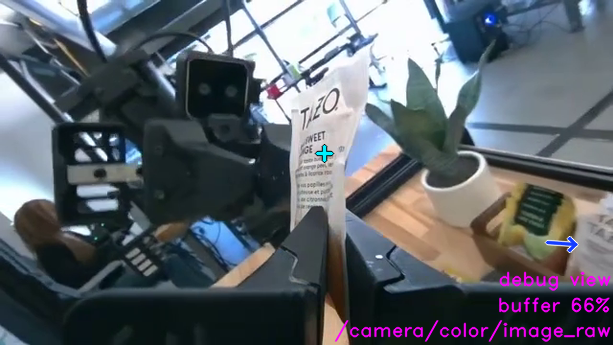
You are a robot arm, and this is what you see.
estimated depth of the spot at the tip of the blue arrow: 29.4 cm.
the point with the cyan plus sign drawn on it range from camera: 10.0 cm.
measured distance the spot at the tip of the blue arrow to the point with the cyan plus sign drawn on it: 32.7 cm.
